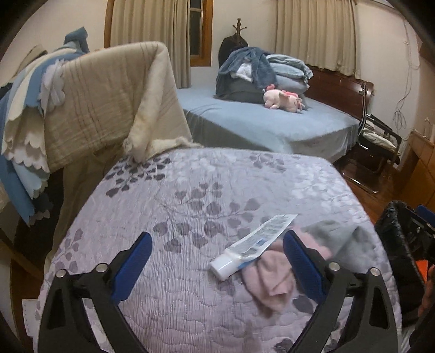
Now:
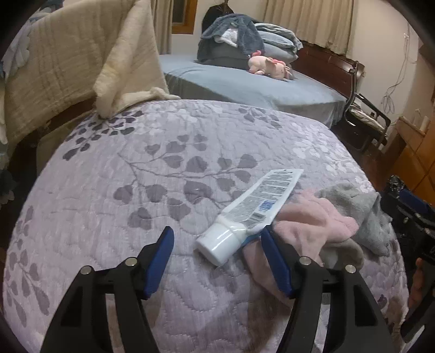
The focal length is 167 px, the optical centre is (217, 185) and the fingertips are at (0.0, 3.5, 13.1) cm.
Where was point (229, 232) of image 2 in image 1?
[231, 260]
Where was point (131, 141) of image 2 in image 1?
[163, 187]
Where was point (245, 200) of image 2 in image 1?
[248, 239]
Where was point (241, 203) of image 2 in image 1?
[245, 241]
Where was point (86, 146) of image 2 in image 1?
[126, 187]
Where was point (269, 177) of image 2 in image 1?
[270, 222]
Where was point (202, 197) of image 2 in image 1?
[216, 232]
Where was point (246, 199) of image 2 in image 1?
[249, 238]
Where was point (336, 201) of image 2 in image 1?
[317, 234]
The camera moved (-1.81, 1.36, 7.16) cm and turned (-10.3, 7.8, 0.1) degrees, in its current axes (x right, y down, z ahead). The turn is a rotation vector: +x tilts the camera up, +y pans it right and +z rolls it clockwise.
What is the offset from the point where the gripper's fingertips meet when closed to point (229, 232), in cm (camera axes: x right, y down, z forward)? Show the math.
Same point in image 1: (231, 260)
Lens distortion: small
With the camera's turn undone = (231, 260) rotated by (10.3, -7.8, -0.1) degrees = (208, 226)
Parallax in x = 208 - 229 = -21 px
Pixels from centre = 208 - 217 = -9 px
Depth = (focal length * move right - pixels from centre * move ahead) / parallax = (167 * (-1.81) - (-9) * 7.16) / (-21) = (-302.27 - (-64.44)) / (-21) = -237.83 / (-21) = 11.3 cm
Right of the camera = (x - centre x) * depth / focal length = (229 - 217) * 11.3 / 167 = 0.8 cm
Down from the camera = (y - centre y) * depth / focal length = (232 - 185) * 11.3 / 167 = 3.2 cm
From the fingertips = (right, down, depth) - fingertips = (0.8, 3.2, 11.3) - (0.0, 3.5, 13.1) = (0.8, -0.3, -1.8) cm
Between the fingers? yes
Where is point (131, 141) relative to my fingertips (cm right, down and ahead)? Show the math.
Same point in image 1: (163, 187)
Lens distortion: too large to triangulate
Depth by eye: about 20.8 cm
Right of the camera: about -12.1 cm
Down from the camera: about -6.1 cm
From the fingertips = (right, down, depth) - fingertips = (-12.1, -6.1, 20.8) - (0.0, 3.5, 13.1) = (-12.1, -9.6, 7.7) cm
Between the fingers? no
